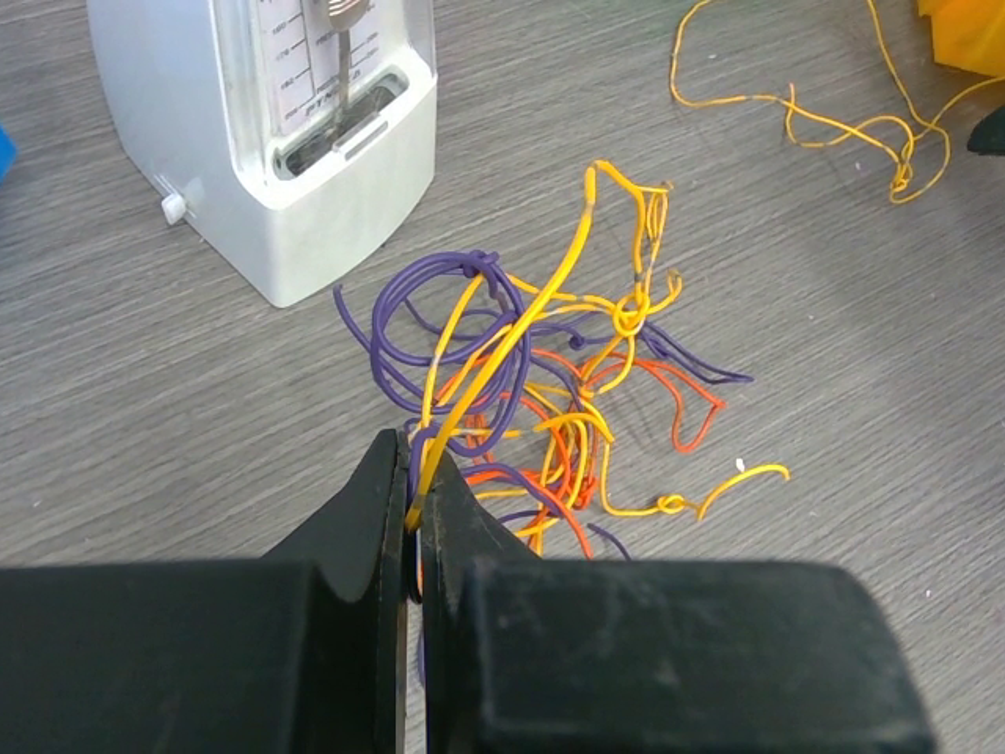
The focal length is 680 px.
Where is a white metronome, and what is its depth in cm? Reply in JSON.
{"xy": [270, 93], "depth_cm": 19.0}
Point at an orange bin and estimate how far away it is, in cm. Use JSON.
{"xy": [1001, 38], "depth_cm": 32.3}
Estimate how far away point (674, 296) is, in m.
0.300
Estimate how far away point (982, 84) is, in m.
0.366
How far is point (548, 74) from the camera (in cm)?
32.0
